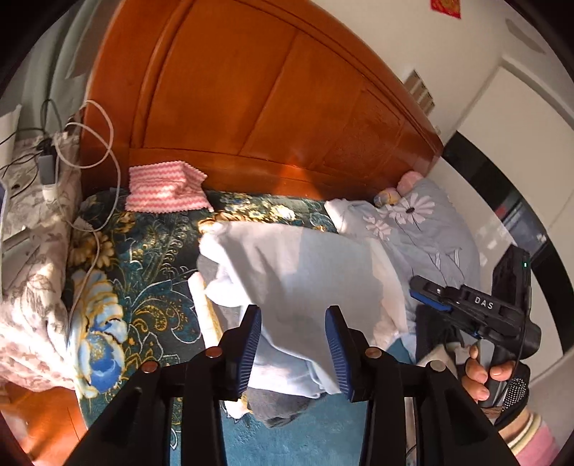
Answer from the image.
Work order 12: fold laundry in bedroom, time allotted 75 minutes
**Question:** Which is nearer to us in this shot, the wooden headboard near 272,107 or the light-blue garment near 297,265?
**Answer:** light-blue garment

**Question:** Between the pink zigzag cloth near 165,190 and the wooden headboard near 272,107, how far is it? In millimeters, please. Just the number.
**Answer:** 327

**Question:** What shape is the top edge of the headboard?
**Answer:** A curved arch

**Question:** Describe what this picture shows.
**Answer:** A pale piece of clothing lies crumpled on a patterned bed while a hand at the right holds a black gripper device.

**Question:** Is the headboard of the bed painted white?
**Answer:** No, the headboard is a reddish-brown wood color.

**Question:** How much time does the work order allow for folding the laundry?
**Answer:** The work order allows 75 minutes.

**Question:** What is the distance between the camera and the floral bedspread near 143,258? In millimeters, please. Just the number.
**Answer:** 351

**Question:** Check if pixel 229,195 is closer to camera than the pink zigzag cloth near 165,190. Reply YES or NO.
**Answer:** NO.

